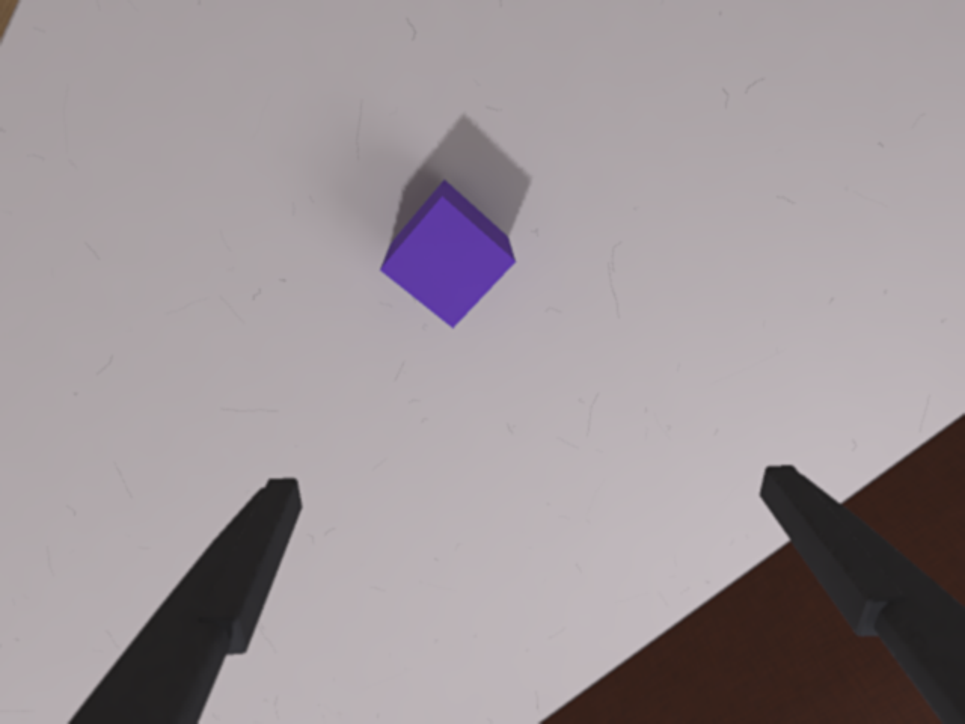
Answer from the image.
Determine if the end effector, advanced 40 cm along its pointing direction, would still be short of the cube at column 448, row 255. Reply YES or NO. NO
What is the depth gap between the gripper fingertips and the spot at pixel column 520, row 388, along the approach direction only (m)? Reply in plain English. Projected onto the approach axis, the distance from the fingertips to the spot at pixel column 520, row 388 comes to 0.236 m.
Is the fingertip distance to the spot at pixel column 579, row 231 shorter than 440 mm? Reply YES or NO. YES
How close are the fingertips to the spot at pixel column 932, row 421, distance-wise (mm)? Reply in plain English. Measured from the fingertips, the spot at pixel column 932, row 421 is 411 mm away.
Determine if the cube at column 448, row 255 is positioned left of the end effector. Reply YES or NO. YES
